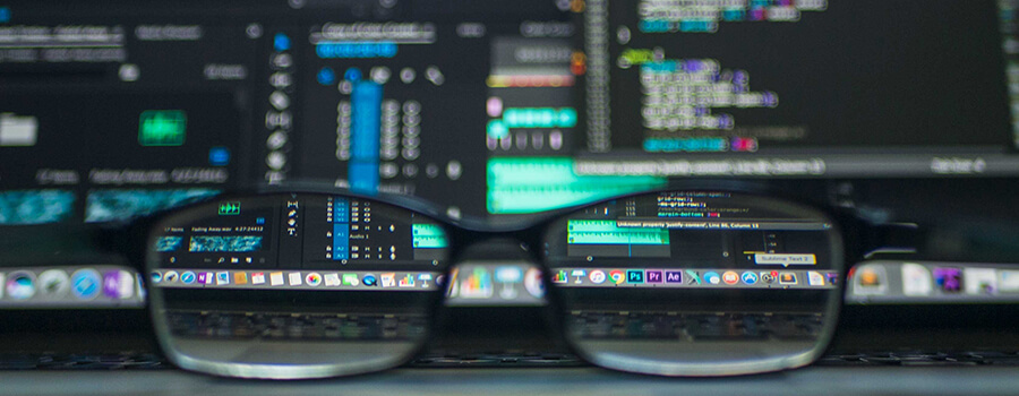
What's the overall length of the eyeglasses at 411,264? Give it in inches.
5.2 inches.
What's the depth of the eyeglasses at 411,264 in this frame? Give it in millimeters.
111 millimeters.
